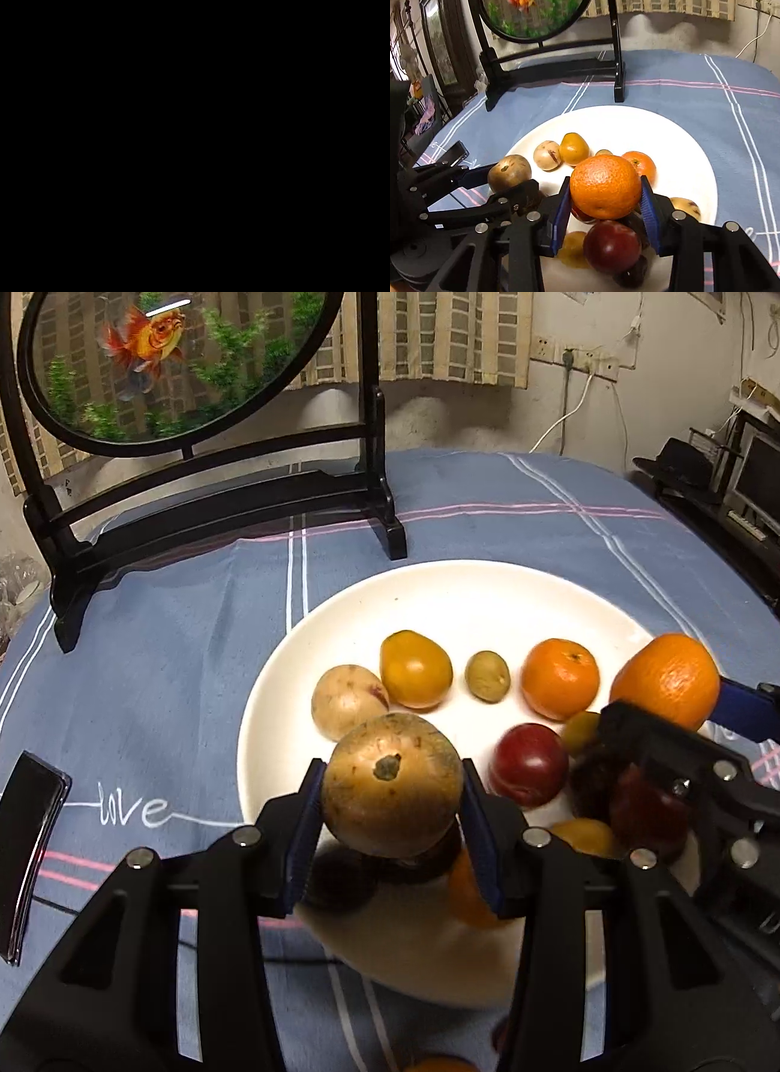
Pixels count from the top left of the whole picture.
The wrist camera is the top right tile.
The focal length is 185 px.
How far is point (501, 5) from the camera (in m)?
0.291
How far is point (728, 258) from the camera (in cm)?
4.6
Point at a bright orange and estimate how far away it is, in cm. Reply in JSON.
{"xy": [605, 186], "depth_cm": 9.2}
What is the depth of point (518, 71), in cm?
41.5
